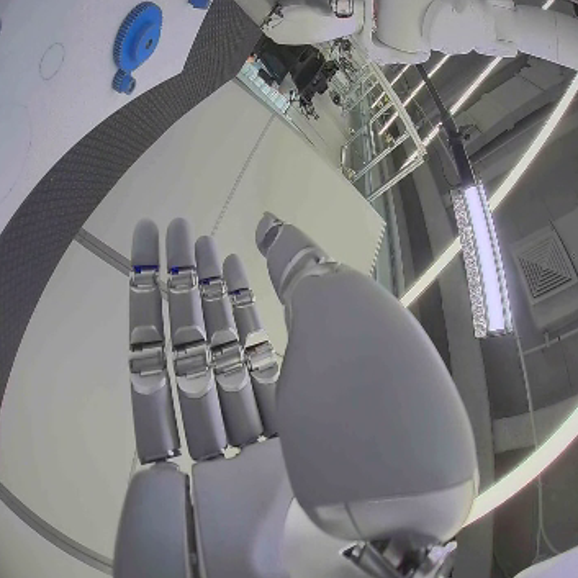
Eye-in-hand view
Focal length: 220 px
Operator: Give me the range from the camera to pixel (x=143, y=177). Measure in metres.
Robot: Approximately 0.939 m
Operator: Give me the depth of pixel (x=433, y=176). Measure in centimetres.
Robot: Approximately 255.5 cm
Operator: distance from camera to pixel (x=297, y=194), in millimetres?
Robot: Approximately 1269 mm
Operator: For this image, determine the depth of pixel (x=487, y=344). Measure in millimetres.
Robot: Approximately 1834 mm
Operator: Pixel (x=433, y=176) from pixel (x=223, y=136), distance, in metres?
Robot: Approximately 2.833 m
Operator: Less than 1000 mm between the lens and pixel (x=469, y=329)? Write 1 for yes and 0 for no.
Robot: 0
